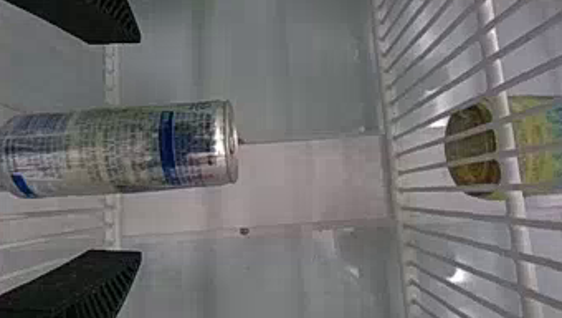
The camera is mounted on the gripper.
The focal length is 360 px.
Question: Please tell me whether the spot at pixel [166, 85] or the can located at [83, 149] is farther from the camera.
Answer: spot at pixel [166, 85]

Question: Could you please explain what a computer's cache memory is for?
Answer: Cache memory keeps frequently used data close to the processor so it can be reached faster.

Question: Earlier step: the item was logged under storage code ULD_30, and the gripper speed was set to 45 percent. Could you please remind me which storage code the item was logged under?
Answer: ULD_30

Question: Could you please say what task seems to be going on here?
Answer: The gripper seems to be picking up or placing a drink can around white wire racks.

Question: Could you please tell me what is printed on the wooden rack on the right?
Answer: The rack on the right is actually made of white wire bars, not wood.

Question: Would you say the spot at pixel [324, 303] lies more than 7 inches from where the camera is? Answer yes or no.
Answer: yes

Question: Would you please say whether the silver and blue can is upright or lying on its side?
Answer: It appears on its side in this view, stretching in from the left edge.

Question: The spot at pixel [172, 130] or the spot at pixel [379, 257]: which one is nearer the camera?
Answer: spot at pixel [172, 130]

